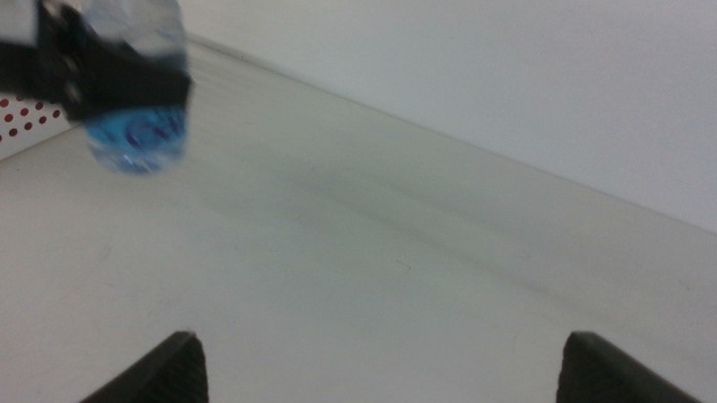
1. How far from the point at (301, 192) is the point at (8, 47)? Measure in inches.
It comes to 12.1 in.
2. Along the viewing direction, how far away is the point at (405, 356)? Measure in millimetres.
Looks like 442 mm.
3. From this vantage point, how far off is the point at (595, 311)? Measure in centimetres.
It's about 48.8 cm away.
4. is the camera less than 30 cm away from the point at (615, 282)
no
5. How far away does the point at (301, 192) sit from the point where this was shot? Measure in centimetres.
Somewhere near 59.3 cm.
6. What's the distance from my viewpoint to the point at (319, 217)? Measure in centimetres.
It's 56.5 cm away.
